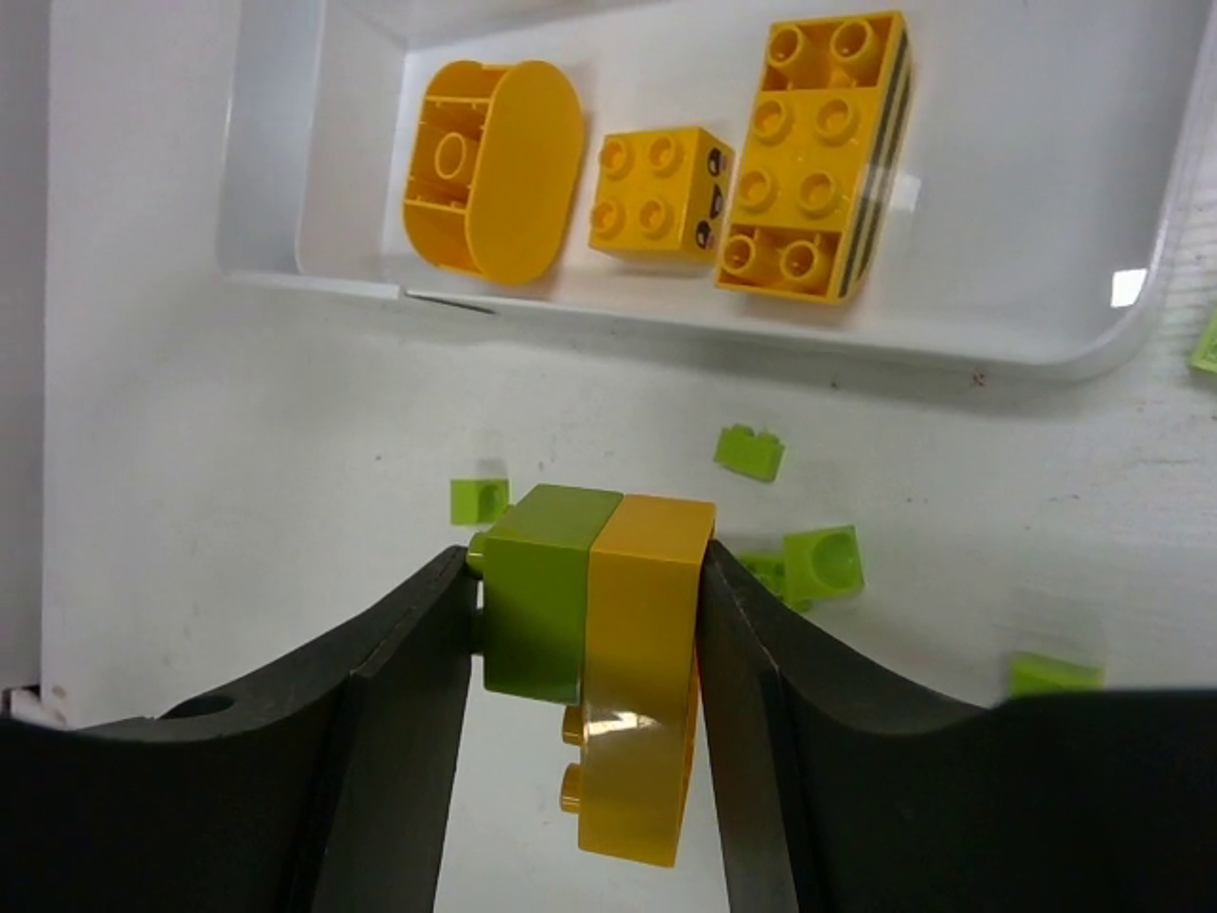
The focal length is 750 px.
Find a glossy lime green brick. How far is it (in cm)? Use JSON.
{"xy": [535, 552], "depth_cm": 12.8}
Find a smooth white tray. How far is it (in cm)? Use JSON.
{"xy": [1058, 115], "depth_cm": 15.7}
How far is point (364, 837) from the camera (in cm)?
8.0
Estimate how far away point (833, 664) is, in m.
0.085
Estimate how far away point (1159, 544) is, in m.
0.148
